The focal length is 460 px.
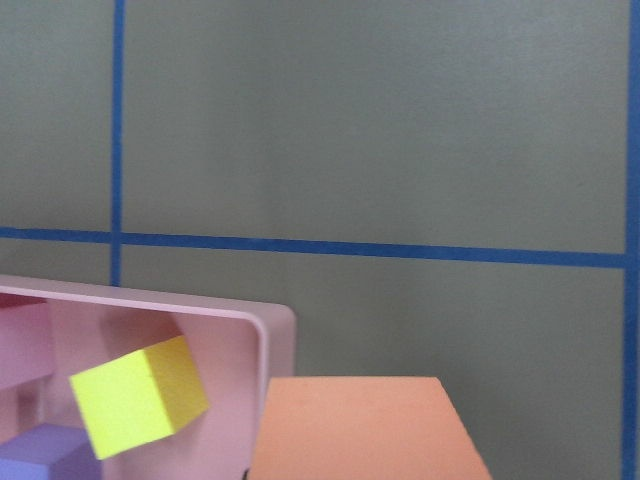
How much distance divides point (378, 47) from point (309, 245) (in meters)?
0.157

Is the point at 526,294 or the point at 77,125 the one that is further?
the point at 77,125

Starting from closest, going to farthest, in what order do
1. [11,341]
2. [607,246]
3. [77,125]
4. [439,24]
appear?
1. [607,246]
2. [439,24]
3. [11,341]
4. [77,125]

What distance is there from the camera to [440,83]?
1.102 feet

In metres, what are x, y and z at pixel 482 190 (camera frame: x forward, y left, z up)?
(0.329, -0.116, 0.034)

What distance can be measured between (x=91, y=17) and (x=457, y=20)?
0.992 ft

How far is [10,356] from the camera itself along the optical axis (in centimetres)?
35.5

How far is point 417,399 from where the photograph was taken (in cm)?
17.2

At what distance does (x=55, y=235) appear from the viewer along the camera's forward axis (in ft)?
1.305

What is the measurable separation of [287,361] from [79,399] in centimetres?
14.8

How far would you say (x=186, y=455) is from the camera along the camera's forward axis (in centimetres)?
37.1

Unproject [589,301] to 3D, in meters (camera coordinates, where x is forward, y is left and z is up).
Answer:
(0.315, -0.184, -0.043)

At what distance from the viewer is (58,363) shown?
0.395 metres

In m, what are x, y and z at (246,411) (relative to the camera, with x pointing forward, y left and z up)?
(0.362, 0.058, -0.136)

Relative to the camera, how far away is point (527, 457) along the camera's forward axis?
32.2cm

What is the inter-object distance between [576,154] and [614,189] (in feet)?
0.112

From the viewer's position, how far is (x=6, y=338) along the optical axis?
0.355 meters

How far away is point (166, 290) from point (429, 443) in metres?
0.282

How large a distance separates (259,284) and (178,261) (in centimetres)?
7.1

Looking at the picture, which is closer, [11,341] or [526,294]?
[526,294]

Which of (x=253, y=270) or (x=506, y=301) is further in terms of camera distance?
(x=253, y=270)

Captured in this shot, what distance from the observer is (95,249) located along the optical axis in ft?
1.283

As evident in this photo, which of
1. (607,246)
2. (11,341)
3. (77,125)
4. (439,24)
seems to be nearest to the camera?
(607,246)
